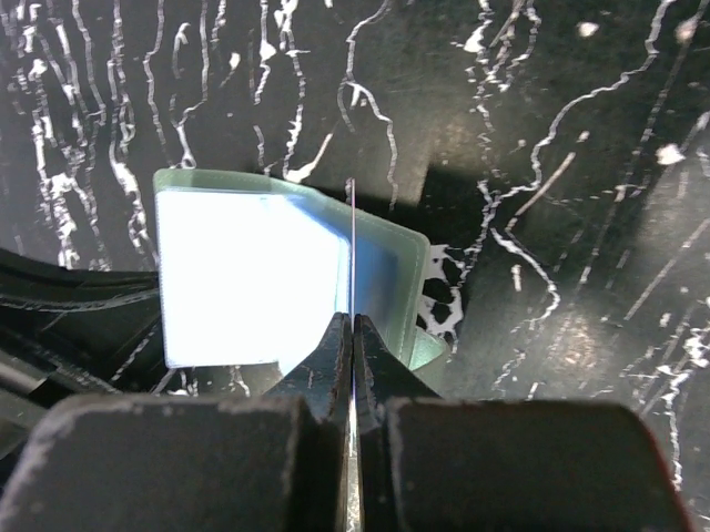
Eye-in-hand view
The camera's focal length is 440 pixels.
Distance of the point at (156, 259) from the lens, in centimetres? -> Its depth is about 28.8 centimetres.
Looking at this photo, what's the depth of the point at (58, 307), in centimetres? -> Approximately 18.4 centimetres.
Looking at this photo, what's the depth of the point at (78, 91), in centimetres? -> Its depth is about 28.0 centimetres.
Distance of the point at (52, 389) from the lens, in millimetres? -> 190 millimetres from the camera.
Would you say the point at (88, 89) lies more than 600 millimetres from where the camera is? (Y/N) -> N
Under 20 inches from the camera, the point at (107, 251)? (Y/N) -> Y
